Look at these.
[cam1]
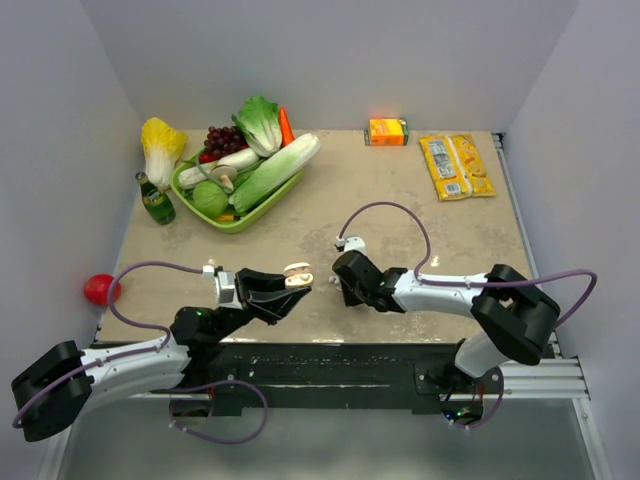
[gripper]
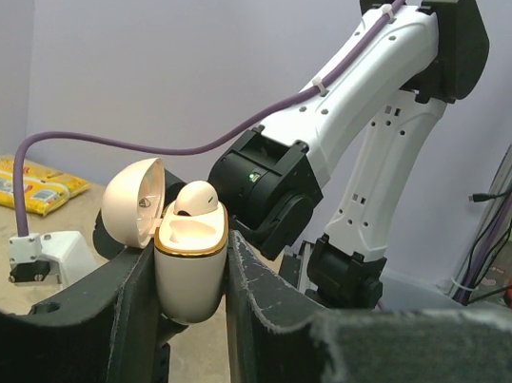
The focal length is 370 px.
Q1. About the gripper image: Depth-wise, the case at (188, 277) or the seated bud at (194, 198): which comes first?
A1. case

